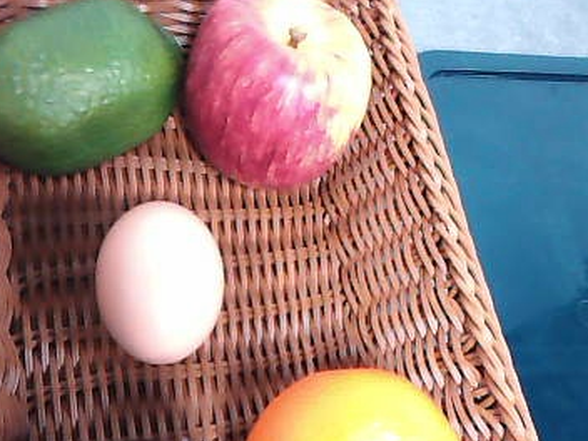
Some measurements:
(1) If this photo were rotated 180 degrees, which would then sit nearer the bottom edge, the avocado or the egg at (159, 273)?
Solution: the avocado
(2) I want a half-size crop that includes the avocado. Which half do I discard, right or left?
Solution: right
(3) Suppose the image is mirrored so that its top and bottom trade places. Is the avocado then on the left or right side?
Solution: left
